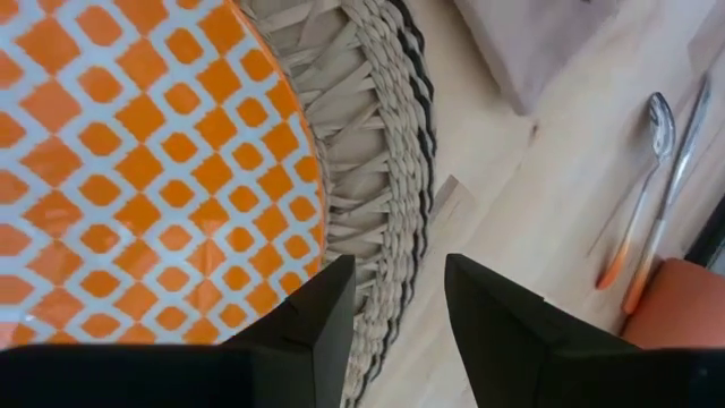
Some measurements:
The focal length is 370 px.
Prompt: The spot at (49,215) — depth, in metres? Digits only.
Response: 0.11

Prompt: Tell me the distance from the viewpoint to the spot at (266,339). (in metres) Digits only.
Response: 0.06

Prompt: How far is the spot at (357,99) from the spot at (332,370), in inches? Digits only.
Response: 5

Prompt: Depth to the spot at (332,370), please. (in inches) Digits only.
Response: 3

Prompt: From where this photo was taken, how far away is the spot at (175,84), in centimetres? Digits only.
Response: 12

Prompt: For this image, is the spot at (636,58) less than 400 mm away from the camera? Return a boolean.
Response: true

